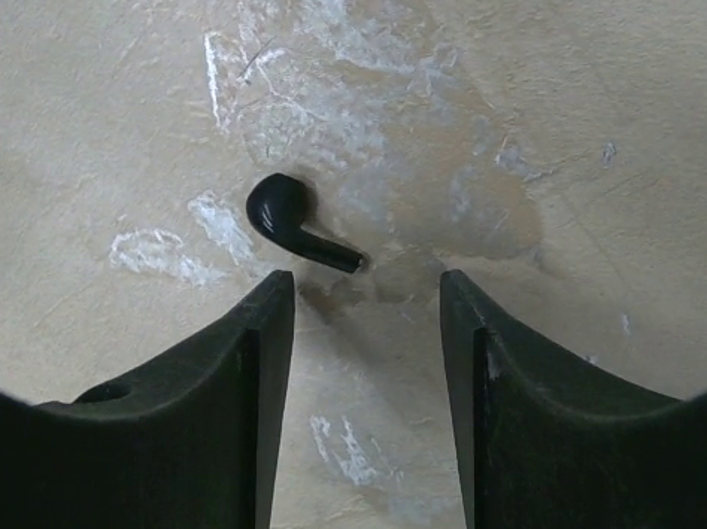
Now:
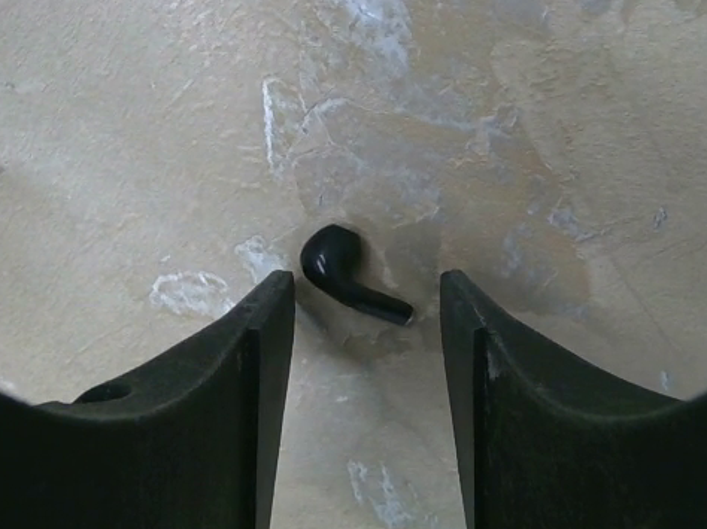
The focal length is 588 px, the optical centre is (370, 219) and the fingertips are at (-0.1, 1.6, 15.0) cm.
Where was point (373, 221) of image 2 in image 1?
[320, 170]
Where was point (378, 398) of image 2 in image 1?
[335, 351]
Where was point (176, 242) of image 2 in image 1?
[131, 200]
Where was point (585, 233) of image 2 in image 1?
[533, 172]
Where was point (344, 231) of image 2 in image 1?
[291, 180]
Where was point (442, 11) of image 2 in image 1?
out of view
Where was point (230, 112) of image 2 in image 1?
[175, 68]
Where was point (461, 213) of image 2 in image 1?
[406, 158]
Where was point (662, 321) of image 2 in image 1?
[619, 261]
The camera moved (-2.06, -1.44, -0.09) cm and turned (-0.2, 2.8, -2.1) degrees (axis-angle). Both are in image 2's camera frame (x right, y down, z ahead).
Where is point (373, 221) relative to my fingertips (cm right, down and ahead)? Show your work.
Match in image 1: (320, 170)
Lens distortion: small
Without the rotation = (320, 170) rotated by (0.2, -2.8, 2.1) degrees = (293, 165)
Shift in x = 293 - 373 = -80 px
Pixels from centre = 293 - 370 = -77 px
Depth = (focal length * move right - pixels from centre * move ahead) / shift = (588 * (-2.06) - (-77) * (-0.09)) / (-80) = (-1211.28 - 6.93) / (-80) = -1218.21 / (-80) = 15.2 cm
Right of the camera = (x - centre x) * depth / focal length = (373 - 370) * 15.2 / 588 = 0.1 cm
Down from the camera = (y - centre y) * depth / focal length = (221 - 219) * 15.2 / 588 = 0.1 cm
From the fingertips = (right, down, depth) - fingertips = (0.1, 0.1, 15.2) - (-0.1, 1.6, 15.0) = (0.2, -1.5, 0.2) cm
Is that point where the fingertips would close? maybe
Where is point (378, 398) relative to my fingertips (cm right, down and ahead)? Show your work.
Match in image 1: (335, 351)
Lens distortion: small
Without the rotation = (335, 351) rotated by (0.2, -2.8, 2.1) degrees = (301, 348)
Shift in x = 301 - 378 = -77 px
Pixels from centre = 301 - 370 = -69 px
Depth = (focal length * move right - pixels from centre * move ahead) / shift = (588 * (-2.06) - (-69) * (-0.09)) / (-77) = (-1211.28 - 6.21) / (-77) = -1217.49 / (-77) = 15.8 cm
Right of the camera = (x - centre x) * depth / focal length = (378 - 370) * 15.8 / 588 = 0.2 cm
Down from the camera = (y - centre y) * depth / focal length = (398 - 219) * 15.8 / 588 = 4.8 cm
From the fingertips = (right, down, depth) - fingertips = (0.2, 4.8, 15.8) - (-0.1, 1.6, 15.0) = (0.3, 3.2, 0.8) cm
Is that point where the fingertips would close? no
